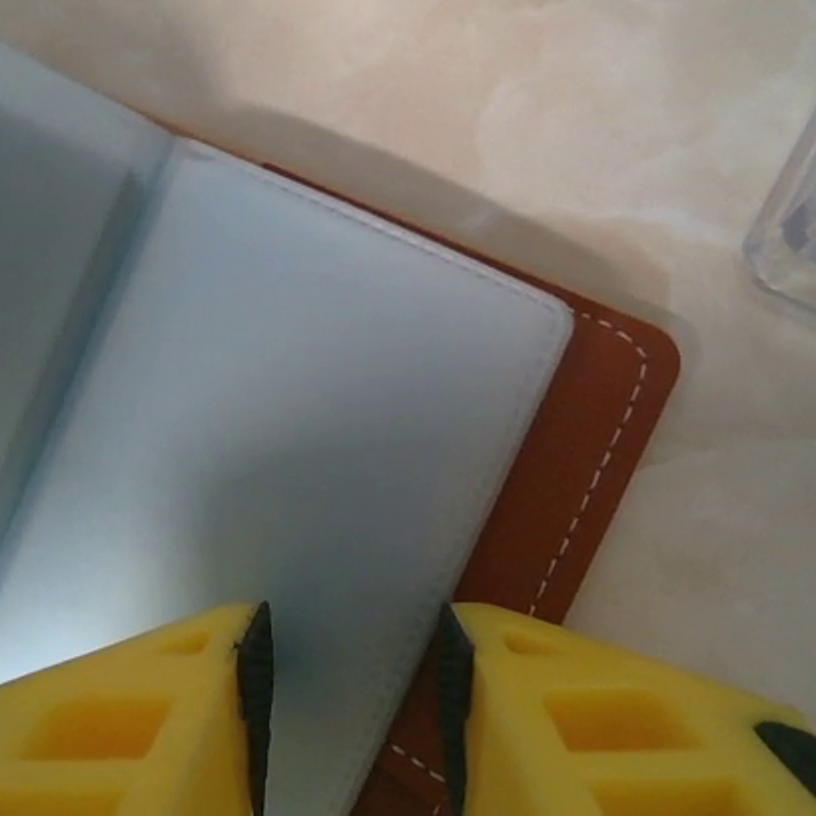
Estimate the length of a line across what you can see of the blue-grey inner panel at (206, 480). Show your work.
Physical size ≈ 5.3 cm
Opposite edges: (65, 420), (452, 586)
Size in pixels = √((452 − 65)² + (586 − 420)²) = 421 px
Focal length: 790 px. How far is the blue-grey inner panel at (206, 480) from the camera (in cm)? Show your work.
Distance = focal length × physical size / size in pixels = 790 × 5.3 / 421 = 9.9 cm
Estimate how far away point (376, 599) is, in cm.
9.4
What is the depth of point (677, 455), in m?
0.10
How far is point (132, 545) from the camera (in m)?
0.10
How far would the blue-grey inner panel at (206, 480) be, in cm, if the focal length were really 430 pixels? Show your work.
Distance = focal length × physical size / size in pixels = 430 × 5.3 / 421 = 5.4 cm
